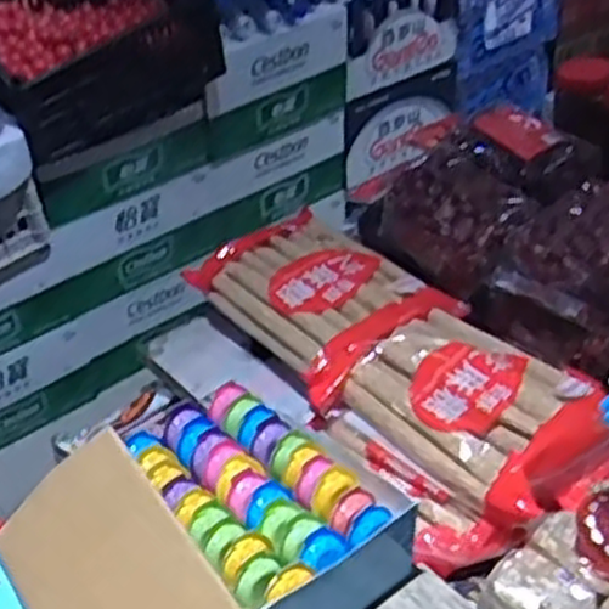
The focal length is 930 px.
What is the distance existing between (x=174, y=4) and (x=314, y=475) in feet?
4.886

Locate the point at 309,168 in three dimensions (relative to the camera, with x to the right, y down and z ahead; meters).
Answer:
(0.011, -0.333, 2.331)

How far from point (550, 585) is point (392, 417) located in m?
0.210

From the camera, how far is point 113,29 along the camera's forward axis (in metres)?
1.803

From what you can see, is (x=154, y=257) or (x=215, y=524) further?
(x=154, y=257)

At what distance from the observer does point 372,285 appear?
981mm

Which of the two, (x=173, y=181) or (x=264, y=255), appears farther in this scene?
(x=173, y=181)

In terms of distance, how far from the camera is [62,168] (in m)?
1.803

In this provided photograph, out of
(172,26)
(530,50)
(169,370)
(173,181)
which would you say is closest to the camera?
(169,370)

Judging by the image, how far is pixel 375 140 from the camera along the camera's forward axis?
2.468m

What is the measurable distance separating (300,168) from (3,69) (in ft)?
2.761

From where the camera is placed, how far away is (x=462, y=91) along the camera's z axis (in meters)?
2.647

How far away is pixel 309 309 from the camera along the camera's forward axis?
96.1cm

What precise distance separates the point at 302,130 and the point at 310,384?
4.816 feet

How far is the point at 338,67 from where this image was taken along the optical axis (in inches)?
89.97

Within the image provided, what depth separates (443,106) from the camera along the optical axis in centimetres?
258.5

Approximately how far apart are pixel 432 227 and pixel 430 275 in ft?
0.167

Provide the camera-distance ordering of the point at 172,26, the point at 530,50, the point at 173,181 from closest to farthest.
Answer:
the point at 172,26 → the point at 173,181 → the point at 530,50

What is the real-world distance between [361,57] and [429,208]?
144.1 centimetres

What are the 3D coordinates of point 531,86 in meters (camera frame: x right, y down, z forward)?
(0.651, -0.619, 2.760)

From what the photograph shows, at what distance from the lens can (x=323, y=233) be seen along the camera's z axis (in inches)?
41.38

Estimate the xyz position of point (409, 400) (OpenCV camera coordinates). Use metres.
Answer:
(0.092, 0.085, 0.816)

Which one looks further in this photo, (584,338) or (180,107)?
(180,107)
